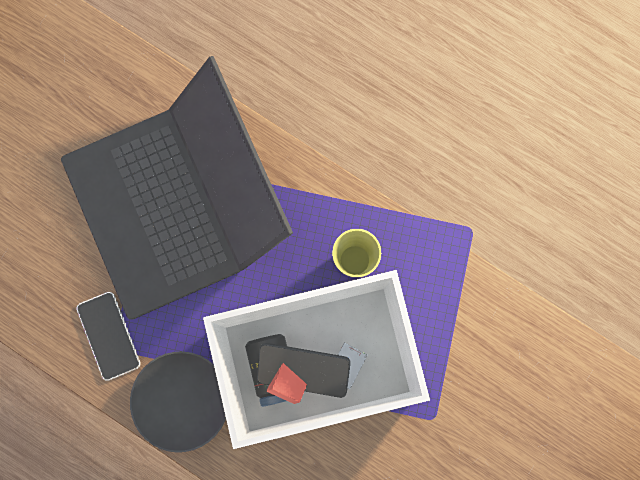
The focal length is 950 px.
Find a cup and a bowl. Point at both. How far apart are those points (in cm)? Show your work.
Cup: pixel (356, 252), depth ~ 165.6 cm
Bowl: pixel (177, 402), depth ~ 162.4 cm
Difference across the image ~ 40.0 cm
Depth difference = 165.6 - 162.4 = 3.2 cm
Total distance = sqrt(difference across the image**2 + depth difference**2) = sqrt(40.0**2 + 3.2**2) = 40.1 cm
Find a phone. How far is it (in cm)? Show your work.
Position in the image: (108, 336)
Edge pixels: (93, 298), (123, 374)
Span in pixels = sqrt((123 - 93)**2 + (374 - 298)**2) = 82 px
Physical span ~ 14.2 cm
Distance from the camera = focal length * physical span / span in pixels = 950 * 14.2 / 82 = 164.5 cm
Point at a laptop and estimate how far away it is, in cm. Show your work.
Position in the image: (177, 198)
Edge pixels: (141, 121), (213, 283)
Span in pixels = sqrt((213 - 141)**2 + (283 - 121)**2) = 177 px
Physical span ~ 31.6 cm
Distance from the camera = focal length * physical span / span in pixels = 950 * 31.6 / 177 = 169.6 cm
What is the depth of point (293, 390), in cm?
152.9
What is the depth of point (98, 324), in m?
1.639
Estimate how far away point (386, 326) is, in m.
1.640
